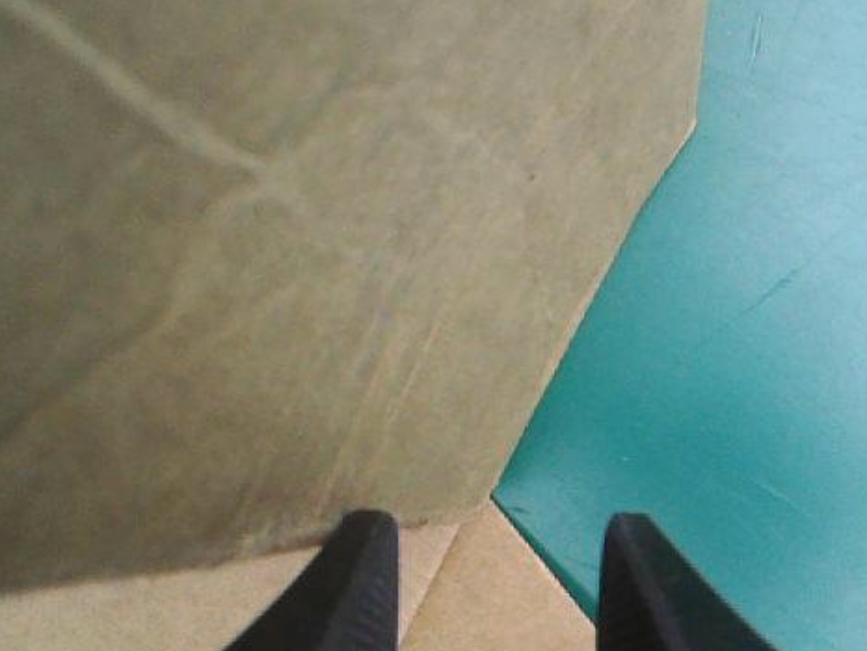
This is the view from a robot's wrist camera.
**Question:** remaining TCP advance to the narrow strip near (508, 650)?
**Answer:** Approximately 3.0 in.

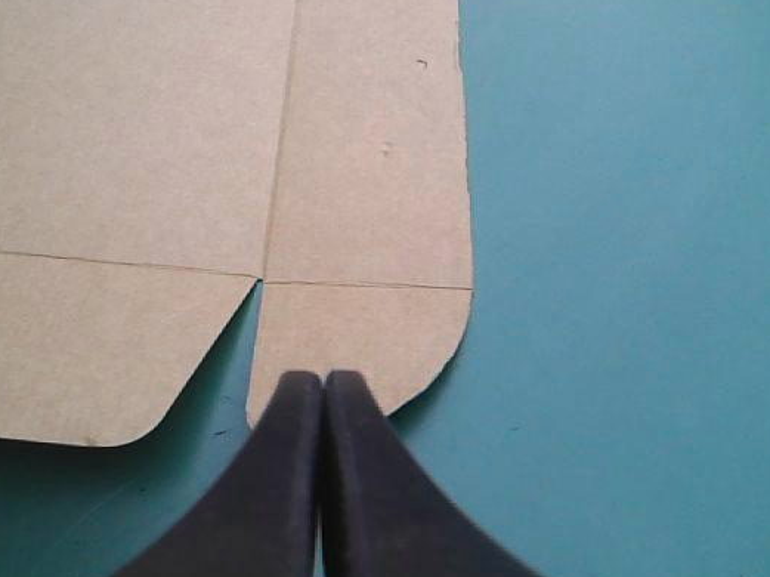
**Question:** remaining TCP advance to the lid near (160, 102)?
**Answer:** Approximately 12.3 in.

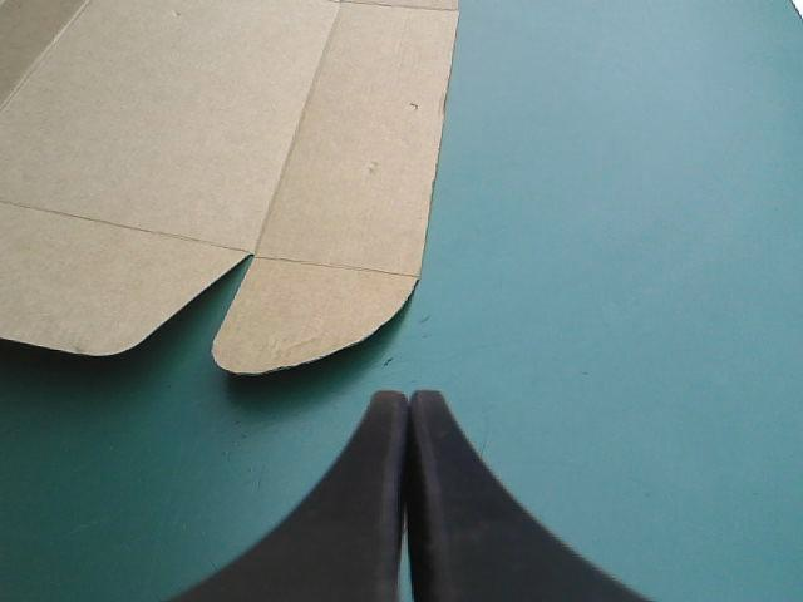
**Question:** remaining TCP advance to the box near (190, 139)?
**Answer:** Approximately 12.7 in.

